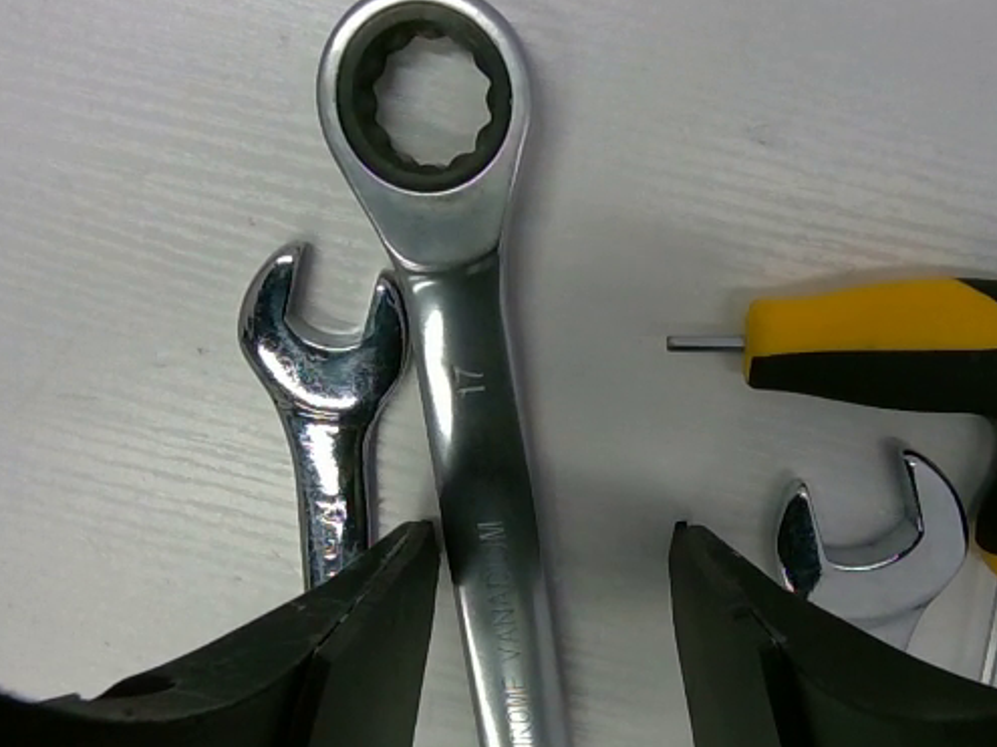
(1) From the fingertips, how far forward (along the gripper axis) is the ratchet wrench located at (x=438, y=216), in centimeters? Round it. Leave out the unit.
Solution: 2
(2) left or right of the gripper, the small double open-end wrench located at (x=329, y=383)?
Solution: left
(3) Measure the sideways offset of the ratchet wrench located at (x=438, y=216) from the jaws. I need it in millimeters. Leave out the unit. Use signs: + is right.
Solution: -17
